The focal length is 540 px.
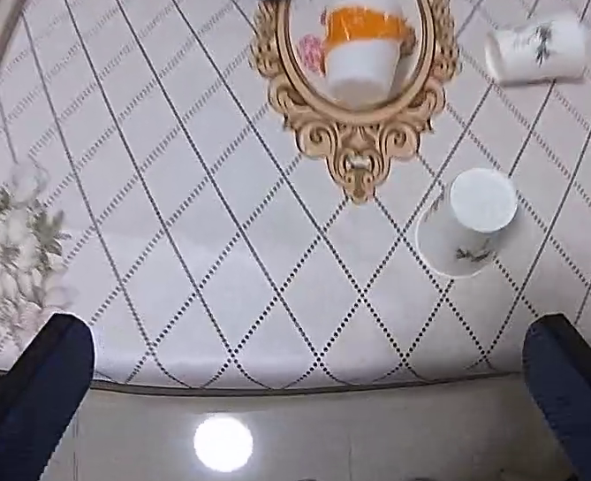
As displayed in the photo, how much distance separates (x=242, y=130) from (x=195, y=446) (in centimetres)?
84.9

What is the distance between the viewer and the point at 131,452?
1120mm

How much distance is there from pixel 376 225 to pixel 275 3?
0.920 ft

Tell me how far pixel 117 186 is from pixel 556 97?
1.497 feet

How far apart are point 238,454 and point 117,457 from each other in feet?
0.908

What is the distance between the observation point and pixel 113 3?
575 millimetres

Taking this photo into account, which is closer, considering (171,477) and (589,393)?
(589,393)

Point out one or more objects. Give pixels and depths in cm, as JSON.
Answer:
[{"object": "table", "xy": [215, 339], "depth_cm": 44.5}]

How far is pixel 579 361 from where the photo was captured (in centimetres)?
10.0

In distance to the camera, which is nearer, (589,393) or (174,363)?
(589,393)

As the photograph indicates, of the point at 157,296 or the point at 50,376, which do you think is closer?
the point at 50,376

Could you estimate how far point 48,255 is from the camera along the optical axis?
47.6 cm

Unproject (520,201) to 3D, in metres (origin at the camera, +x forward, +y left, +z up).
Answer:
(0.475, -0.210, 0.032)

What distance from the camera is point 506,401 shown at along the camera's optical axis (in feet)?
3.657

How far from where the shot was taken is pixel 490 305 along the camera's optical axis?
445 mm

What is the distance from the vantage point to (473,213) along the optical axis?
0.379m

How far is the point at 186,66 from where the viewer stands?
0.538 m

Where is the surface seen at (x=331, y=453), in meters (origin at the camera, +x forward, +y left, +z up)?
(1.105, -0.075, -0.460)
